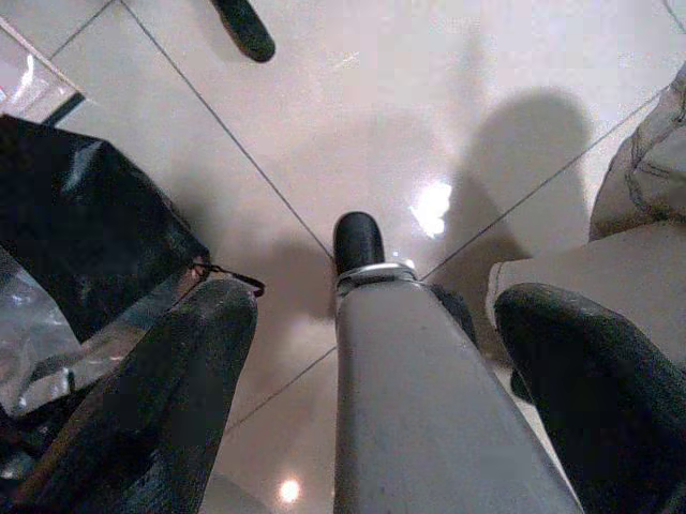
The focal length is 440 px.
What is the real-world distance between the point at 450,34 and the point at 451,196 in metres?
0.218

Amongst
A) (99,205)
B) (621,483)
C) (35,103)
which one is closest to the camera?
(621,483)

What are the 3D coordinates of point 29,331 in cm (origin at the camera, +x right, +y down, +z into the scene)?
(-32.1, 7.4, 43.9)

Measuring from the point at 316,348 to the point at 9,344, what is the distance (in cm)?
36.6

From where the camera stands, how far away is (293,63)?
58.6 cm

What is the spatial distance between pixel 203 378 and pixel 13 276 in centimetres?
51.3

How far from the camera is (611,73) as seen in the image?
1.939 feet

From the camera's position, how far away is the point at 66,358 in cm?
45.8

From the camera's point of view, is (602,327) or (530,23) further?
(530,23)

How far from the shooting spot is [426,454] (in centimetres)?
11.6

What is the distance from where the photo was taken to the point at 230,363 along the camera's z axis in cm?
9.0

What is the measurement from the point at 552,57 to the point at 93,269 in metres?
0.633

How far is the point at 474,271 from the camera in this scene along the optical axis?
638 mm

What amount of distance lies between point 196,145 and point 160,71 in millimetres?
111

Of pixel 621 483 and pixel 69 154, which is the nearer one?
pixel 621 483

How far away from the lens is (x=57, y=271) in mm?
453

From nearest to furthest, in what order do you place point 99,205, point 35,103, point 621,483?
1. point 621,483
2. point 99,205
3. point 35,103

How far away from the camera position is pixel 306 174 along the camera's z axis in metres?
0.619

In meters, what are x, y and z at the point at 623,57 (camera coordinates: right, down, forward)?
(0.376, -0.274, 0.588)

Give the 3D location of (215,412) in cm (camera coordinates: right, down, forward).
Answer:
(-2.4, 2.8, 8.0)

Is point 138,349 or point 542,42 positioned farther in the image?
point 542,42

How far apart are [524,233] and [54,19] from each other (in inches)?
28.14

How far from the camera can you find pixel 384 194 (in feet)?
2.045
